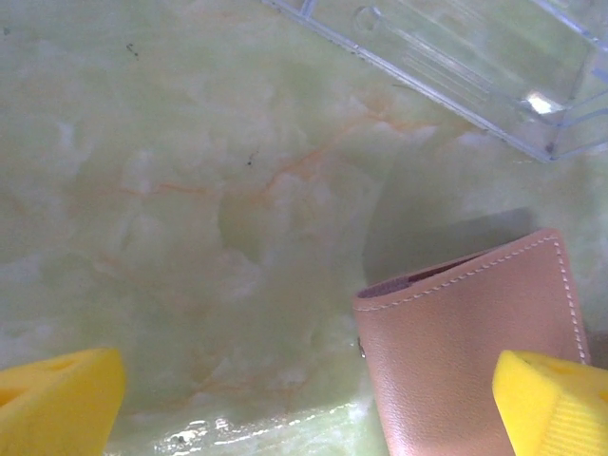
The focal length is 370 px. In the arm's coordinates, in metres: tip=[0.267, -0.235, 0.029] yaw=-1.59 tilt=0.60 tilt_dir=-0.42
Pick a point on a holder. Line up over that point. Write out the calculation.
Holder: pixel (465, 352)
Going straight down, the gripper lands at: (294, 329)
Error right in the picture ≈ 0.046 m
Error up in the picture ≈ -0.005 m
Picture right, in the arm's axes = (cos(yaw), sin(yaw)) = (cos(-1.59), sin(-1.59)) = (-0.019, -1.000)
Picture up, in the arm's axes = (-sin(yaw), cos(yaw)) = (1.000, -0.019)
Move = error right × picture right + error up × picture up = 0.046 × (-0.019, -1.000) + (-0.005) × (1.000, -0.019) = (-0.006, -0.046) m
Target = tip + move = (0.267, -0.235) + (-0.006, -0.046) = (0.261, -0.281) m
Length of the move = √((-0.006)² + (-0.046)²) = 0.046 m
Lined up already (within 0.02 m)? 0.046 ≥ 0.02, so no
